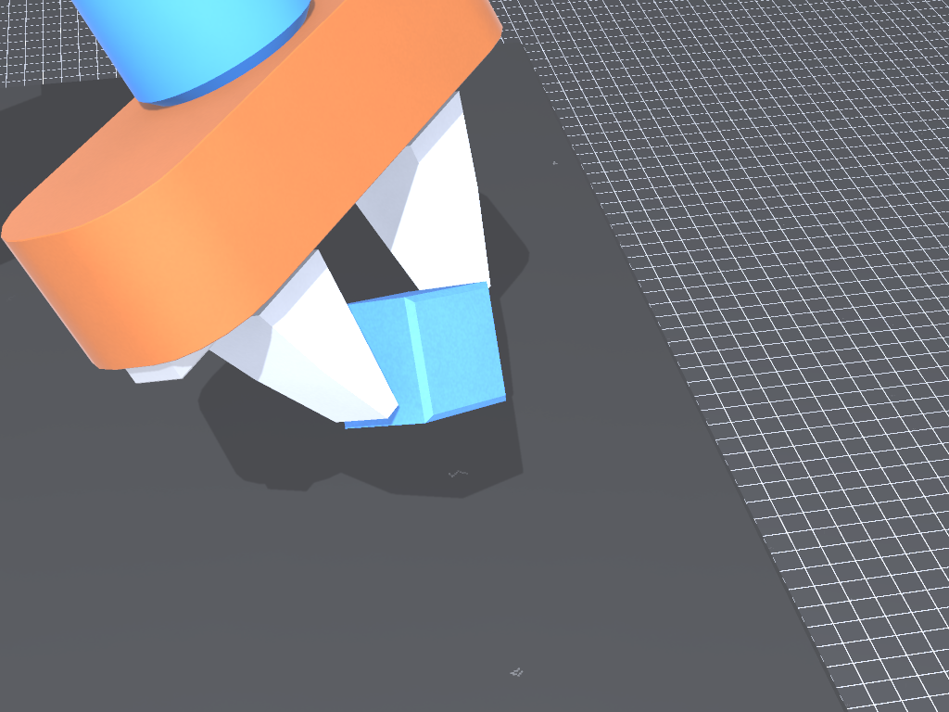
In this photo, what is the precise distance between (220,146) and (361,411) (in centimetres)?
7.6

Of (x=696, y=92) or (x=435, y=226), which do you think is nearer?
(x=435, y=226)

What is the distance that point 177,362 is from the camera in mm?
343

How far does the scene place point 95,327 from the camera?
0.341m

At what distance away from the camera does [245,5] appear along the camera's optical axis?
1.133 ft

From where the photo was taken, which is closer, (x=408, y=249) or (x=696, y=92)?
(x=408, y=249)

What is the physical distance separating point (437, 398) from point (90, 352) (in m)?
0.078

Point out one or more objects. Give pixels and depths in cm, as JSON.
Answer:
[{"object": "cube", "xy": [433, 351], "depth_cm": 38.7}]

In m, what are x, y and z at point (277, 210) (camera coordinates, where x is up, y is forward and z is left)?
(0.028, 0.341, 0.038)

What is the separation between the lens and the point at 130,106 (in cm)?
37.5

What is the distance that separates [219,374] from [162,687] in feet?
0.457

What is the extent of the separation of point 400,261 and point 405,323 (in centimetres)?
3.4

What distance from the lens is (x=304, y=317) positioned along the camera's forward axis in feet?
1.186

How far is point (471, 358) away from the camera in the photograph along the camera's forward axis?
15.59 inches

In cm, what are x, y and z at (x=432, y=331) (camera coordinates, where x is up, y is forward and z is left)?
(0.5, 38.7, 0.9)

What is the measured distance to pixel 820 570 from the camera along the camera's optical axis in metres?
1.503

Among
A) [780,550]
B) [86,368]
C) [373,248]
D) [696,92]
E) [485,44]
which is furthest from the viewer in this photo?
[696,92]

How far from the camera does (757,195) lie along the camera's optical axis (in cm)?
200.2
